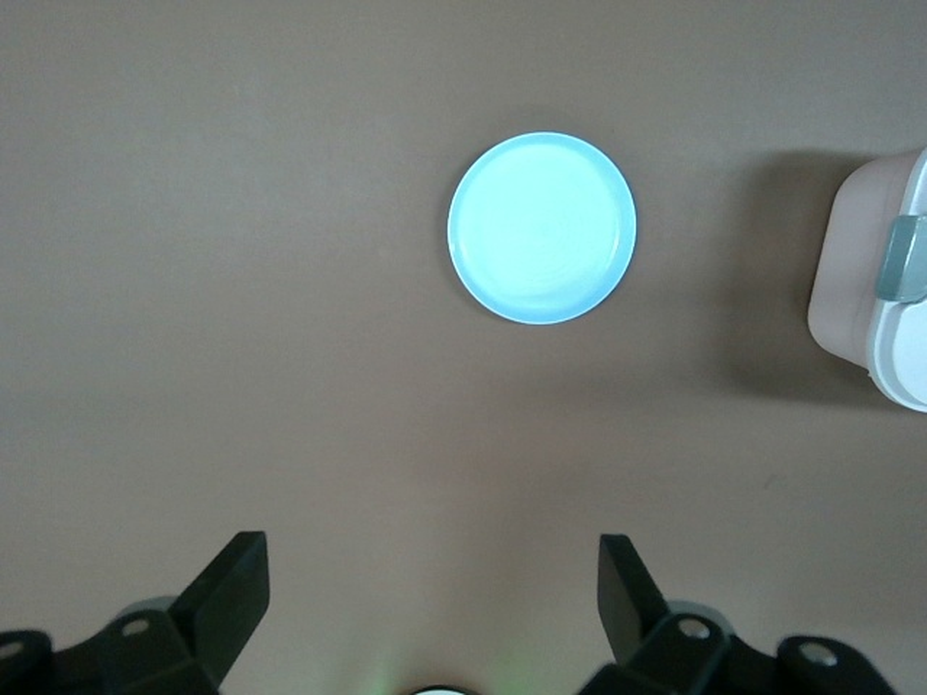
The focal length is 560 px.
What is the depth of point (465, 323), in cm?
59.2
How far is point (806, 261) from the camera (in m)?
0.58
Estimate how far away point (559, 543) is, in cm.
64.6
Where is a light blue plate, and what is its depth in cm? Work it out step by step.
Location: (542, 223)
Endpoints: (474, 296), (609, 160)
Size in the image = sqrt((609 - 474)^2 + (296 - 160)^2) = 192 px
Physical size: about 18.6 cm
Distance = focal length * physical size / size in the image = 560 * 18.6 / 192 = 54.2 cm
